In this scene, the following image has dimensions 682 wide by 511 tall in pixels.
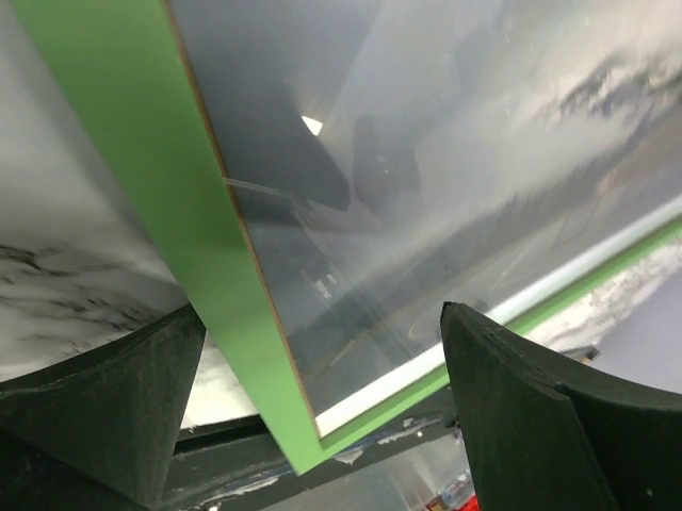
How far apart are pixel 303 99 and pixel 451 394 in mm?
381

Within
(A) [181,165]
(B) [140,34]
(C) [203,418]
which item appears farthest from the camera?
(C) [203,418]

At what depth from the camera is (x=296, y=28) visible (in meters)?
0.100

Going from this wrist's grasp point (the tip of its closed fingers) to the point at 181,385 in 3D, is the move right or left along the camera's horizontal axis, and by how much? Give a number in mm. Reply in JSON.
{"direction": "left", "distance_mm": 42}

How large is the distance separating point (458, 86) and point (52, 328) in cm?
14.9

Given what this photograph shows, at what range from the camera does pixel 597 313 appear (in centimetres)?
55.0

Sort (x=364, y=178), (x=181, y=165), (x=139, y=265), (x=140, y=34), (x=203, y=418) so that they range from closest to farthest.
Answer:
1. (x=140, y=34)
2. (x=181, y=165)
3. (x=139, y=265)
4. (x=364, y=178)
5. (x=203, y=418)

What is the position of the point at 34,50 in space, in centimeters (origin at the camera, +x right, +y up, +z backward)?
(-5.9, 4.0, -7.9)

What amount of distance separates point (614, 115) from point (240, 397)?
0.235m

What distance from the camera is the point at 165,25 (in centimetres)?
8.3

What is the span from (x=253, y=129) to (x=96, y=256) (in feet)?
0.183

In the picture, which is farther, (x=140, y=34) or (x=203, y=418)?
(x=203, y=418)

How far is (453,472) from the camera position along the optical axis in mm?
847

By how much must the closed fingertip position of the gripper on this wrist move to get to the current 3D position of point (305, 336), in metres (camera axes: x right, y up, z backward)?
(-0.011, -0.016, -0.042)

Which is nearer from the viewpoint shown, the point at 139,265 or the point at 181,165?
the point at 181,165

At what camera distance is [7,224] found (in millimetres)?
97

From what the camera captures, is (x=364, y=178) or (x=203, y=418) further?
(x=203, y=418)

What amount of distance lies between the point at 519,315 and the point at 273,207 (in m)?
0.262

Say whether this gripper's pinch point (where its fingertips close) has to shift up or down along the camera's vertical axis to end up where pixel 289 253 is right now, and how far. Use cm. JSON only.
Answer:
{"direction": "up", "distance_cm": 2.1}

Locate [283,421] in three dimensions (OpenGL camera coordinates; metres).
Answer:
(-0.032, -0.087, -0.225)

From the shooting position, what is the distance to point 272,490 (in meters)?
0.324

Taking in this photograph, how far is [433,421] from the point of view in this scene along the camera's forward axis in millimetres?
455

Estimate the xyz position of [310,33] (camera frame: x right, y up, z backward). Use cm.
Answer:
(-0.8, 5.6, -10.2)

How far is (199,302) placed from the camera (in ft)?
0.449

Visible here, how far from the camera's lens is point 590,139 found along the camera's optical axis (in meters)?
0.210

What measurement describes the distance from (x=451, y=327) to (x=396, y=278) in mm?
67

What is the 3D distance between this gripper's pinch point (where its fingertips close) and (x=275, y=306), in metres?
0.026
